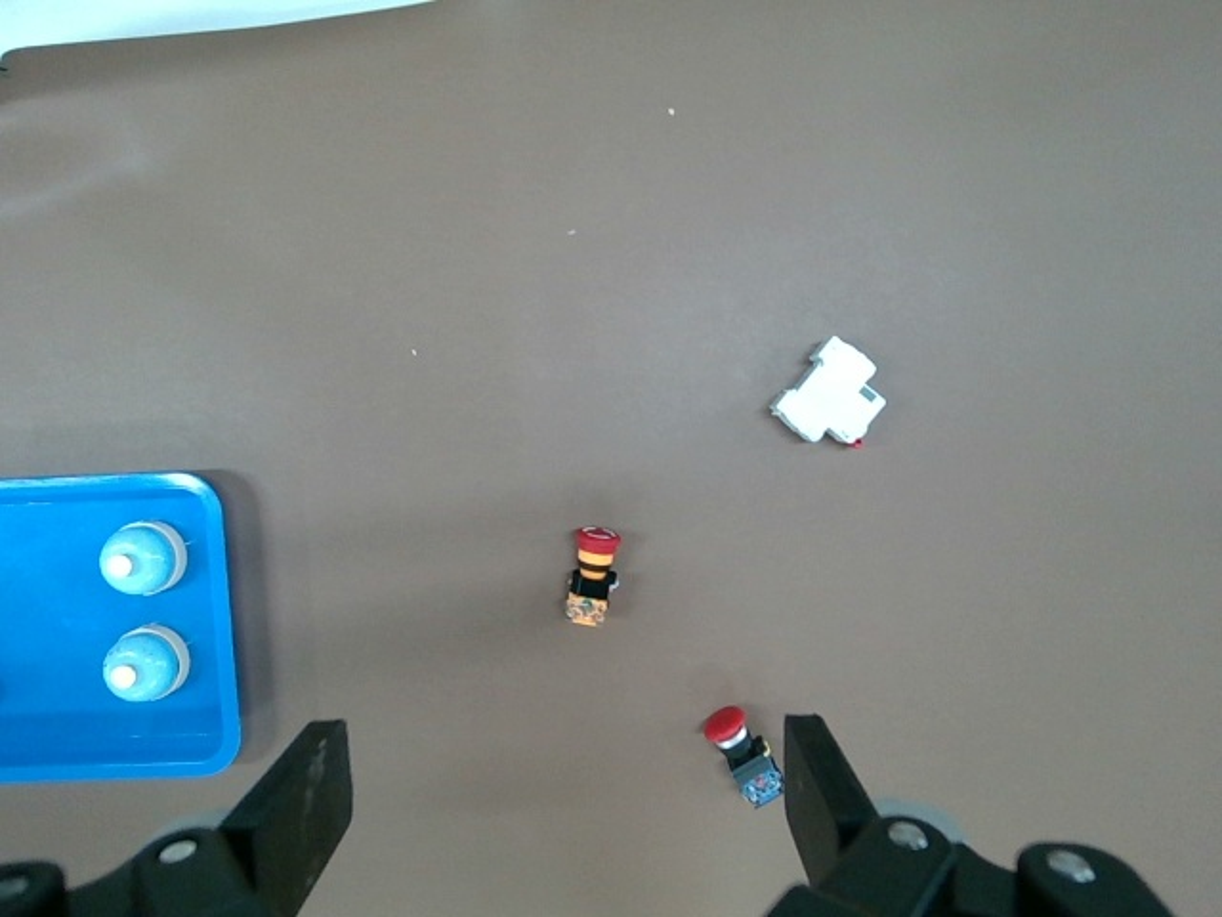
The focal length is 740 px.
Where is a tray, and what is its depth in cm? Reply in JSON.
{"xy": [48, 736], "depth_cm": 65.9}
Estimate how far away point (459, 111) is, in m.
0.611
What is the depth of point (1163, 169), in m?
0.591
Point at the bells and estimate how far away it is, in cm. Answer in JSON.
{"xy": [144, 562], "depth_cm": 61.0}
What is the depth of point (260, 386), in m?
0.634
